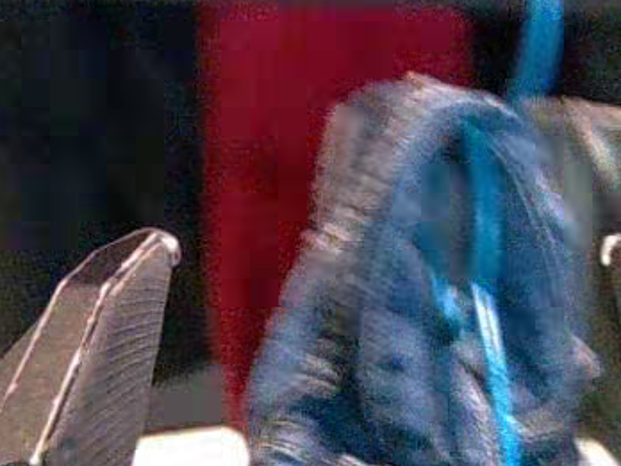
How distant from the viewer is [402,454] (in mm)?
214

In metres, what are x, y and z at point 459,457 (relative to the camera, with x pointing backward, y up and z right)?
(-0.210, -0.063, 0.042)

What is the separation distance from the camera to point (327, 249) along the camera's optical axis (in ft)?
0.755

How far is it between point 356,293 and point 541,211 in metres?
0.060

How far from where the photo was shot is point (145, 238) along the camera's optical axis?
0.339ft

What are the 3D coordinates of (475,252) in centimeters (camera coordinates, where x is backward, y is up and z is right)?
(-22.1, -0.6, 5.0)

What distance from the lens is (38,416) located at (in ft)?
0.238

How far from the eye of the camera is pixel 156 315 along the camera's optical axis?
103 millimetres

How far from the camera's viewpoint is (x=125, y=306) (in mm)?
89

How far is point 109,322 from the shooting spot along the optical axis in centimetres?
8.4

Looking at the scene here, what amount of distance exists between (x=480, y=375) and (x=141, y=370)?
0.142m

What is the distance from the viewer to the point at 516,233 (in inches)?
8.56

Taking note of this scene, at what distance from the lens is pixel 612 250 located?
0.108 metres

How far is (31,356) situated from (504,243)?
0.166m

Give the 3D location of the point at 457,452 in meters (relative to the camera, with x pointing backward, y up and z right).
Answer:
(-0.211, -0.062, 0.042)
